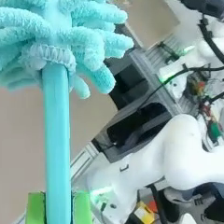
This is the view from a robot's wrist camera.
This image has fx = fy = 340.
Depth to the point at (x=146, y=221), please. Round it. approximately 1.2 metres
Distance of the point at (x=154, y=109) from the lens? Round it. approximately 2.7 metres
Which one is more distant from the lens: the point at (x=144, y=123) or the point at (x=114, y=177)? the point at (x=144, y=123)
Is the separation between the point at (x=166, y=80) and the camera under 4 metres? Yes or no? yes
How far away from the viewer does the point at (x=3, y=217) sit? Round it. approximately 0.7 metres
